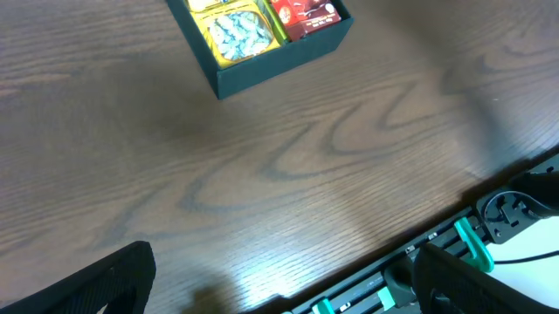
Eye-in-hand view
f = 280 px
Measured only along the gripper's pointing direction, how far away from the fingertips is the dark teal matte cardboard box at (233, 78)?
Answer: 30 centimetres.
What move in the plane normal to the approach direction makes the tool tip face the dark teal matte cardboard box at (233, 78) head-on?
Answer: 6 centimetres to the left; 0 centimetres up.
